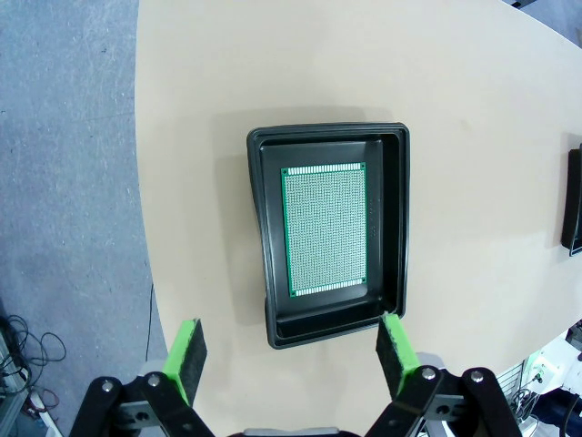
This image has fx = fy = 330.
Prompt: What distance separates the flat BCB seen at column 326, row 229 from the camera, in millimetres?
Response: The depth is 296 mm.

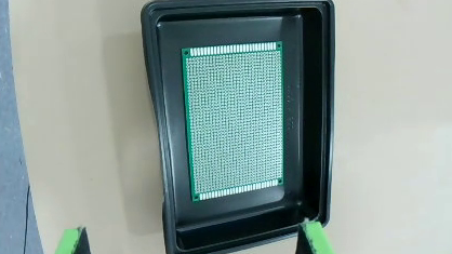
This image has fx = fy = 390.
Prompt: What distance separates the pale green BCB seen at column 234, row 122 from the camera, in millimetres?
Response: The depth is 296 mm.

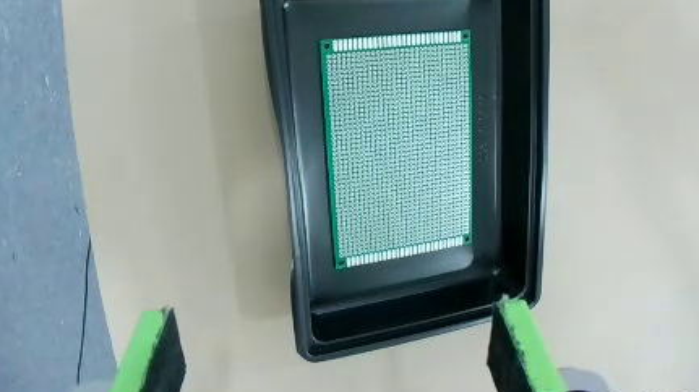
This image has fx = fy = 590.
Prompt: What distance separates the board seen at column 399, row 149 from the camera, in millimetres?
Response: The depth is 296 mm.

